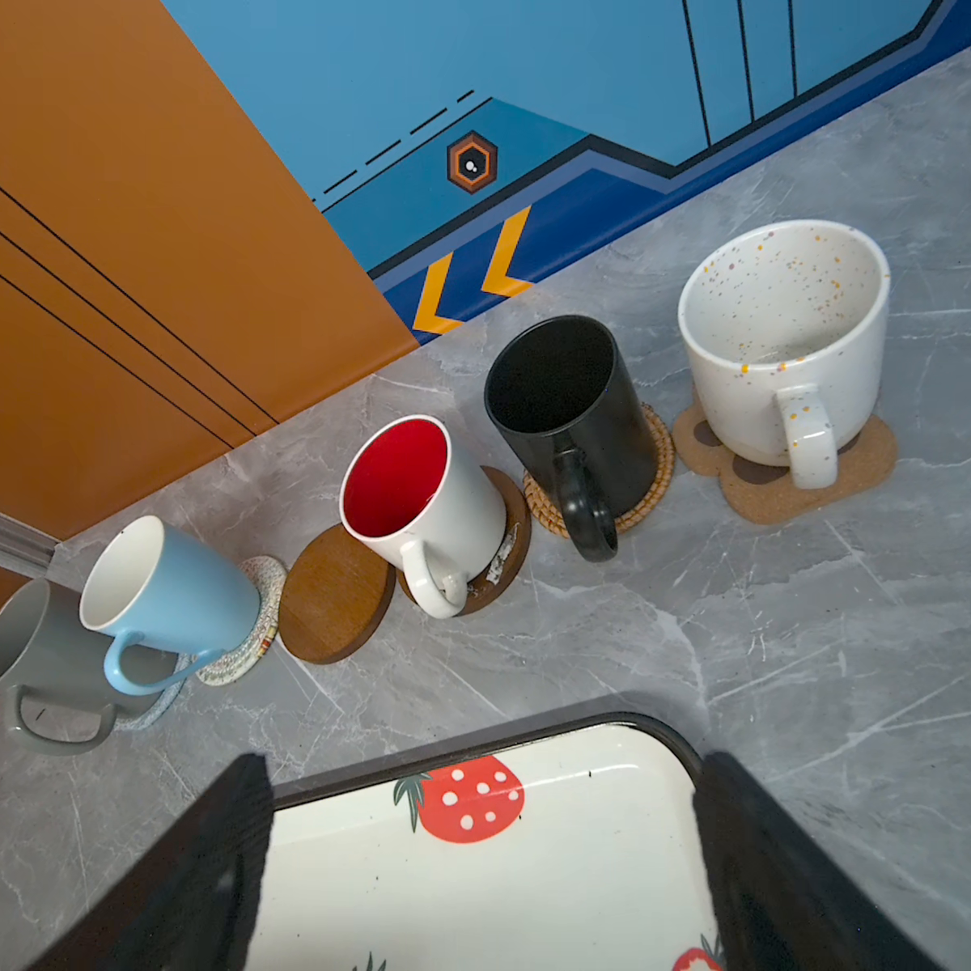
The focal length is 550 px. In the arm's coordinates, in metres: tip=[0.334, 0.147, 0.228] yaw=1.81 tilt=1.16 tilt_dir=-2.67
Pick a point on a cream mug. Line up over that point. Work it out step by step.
Cream mug: at (781, 311)
Going straight down, the gripper lands at: (712, 850)
Offset right in the picture ≈ 0.107 m
Offset up in the picture ≈ 0.240 m
Picture right, in the arm's axes = (cos(yaw), sin(yaw)) = (cos(1.81), sin(1.81)) = (-0.237, 0.972)
Picture up, in the arm's axes = (-sin(yaw), cos(yaw)) = (-0.972, -0.237)
Move = offset right × picture right + offset up × picture up = 0.107 × (-0.237, 0.972) + 0.240 × (-0.972, -0.237) = (-0.259, 0.047) m
New position = tip + move = (0.334, 0.147) + (-0.259, 0.047) = (0.075, 0.194) m
Distance to move = √((-0.259)² + 0.047²) = 0.263 m
Lined up to begin with (within 0.02 m)? 0.263 ≥ 0.02, so no
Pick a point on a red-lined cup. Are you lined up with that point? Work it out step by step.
Red-lined cup: at (436, 500)
Going straight down, the gripper lands at: (712, 850)
Offset right in the picture ≈ -0.096 m
Offset up in the picture ≈ 0.157 m
Picture right, in the arm's axes = (cos(yaw), sin(yaw)) = (cos(1.81), sin(1.81)) = (-0.237, 0.972)
Picture up, in the arm's axes = (-sin(yaw), cos(yaw)) = (-0.972, -0.237)
Move = offset right × picture right + offset up × picture up = -0.096 × (-0.237, 0.972) + 0.157 × (-0.972, -0.237) = (-0.130, -0.131) m
New position = tip + move = (0.334, 0.147) + (-0.130, -0.131) = (0.204, 0.016) m
Distance to move = √((-0.130)² + (-0.131)²) = 0.185 m
Lined up (within 0.02 m)? 0.185 ≥ 0.02, so no
